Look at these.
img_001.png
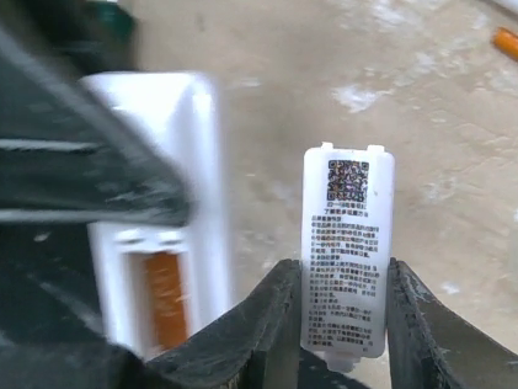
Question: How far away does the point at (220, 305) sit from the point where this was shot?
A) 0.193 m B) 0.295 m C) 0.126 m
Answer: A)

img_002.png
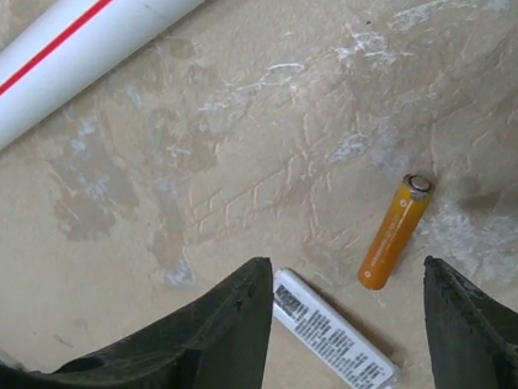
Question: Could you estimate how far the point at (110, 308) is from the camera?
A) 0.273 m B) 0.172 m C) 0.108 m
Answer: A)

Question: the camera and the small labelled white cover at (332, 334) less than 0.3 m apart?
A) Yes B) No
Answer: A)

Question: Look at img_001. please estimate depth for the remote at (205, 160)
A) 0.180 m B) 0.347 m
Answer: A)

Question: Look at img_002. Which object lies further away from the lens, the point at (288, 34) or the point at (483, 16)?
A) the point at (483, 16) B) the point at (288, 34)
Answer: B)

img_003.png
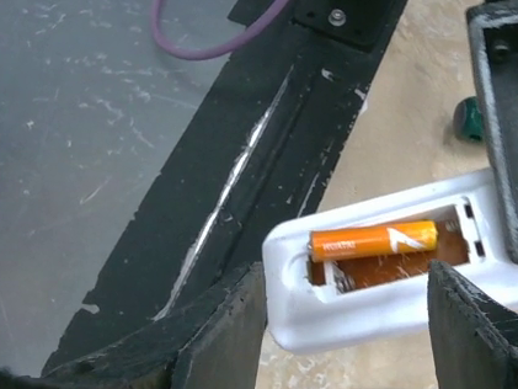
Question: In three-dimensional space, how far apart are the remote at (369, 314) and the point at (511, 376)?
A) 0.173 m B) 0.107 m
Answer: B)

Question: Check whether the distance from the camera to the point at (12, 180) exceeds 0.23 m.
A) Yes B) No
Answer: A)

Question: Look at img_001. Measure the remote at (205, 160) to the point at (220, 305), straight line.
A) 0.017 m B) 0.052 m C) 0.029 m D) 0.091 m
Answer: B)

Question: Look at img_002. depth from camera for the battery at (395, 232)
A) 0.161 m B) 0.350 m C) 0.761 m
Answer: A)

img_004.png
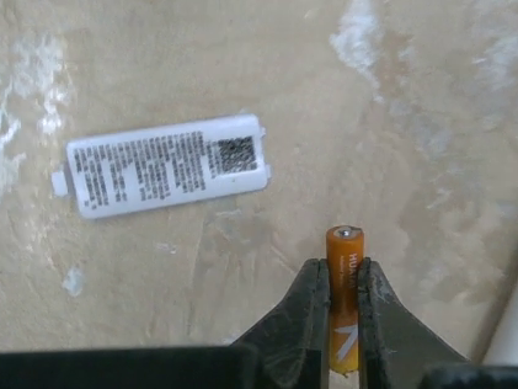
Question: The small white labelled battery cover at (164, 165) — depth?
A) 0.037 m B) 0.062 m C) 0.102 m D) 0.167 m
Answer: D)

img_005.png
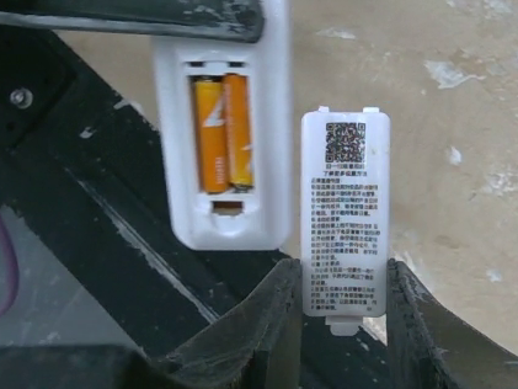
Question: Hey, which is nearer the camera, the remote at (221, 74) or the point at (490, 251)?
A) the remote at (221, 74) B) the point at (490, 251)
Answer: A)

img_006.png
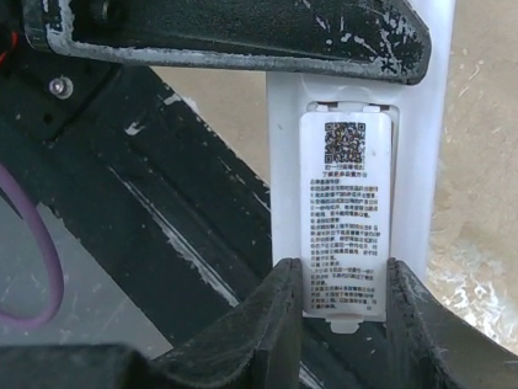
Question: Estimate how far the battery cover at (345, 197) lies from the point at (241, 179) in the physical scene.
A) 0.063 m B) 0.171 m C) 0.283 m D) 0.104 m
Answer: B)

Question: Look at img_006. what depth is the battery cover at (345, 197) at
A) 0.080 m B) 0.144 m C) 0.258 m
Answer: B)

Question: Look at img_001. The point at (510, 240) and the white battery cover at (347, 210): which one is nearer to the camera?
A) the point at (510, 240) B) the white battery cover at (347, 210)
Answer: B)

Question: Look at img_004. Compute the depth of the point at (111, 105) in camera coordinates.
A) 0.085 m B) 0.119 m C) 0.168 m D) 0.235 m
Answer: C)

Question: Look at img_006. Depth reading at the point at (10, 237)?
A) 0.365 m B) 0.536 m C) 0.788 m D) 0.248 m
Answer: A)

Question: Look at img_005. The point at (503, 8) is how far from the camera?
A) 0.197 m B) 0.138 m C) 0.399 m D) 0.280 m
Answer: D)

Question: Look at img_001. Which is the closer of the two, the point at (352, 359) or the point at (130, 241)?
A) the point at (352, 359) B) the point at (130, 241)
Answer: A)

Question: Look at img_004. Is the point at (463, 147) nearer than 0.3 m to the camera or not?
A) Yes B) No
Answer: A)

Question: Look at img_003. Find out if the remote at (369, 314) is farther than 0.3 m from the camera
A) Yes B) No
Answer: B)

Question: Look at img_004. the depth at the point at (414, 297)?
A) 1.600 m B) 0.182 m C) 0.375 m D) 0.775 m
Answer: B)

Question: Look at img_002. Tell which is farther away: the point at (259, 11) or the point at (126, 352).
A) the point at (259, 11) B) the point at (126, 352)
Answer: A)

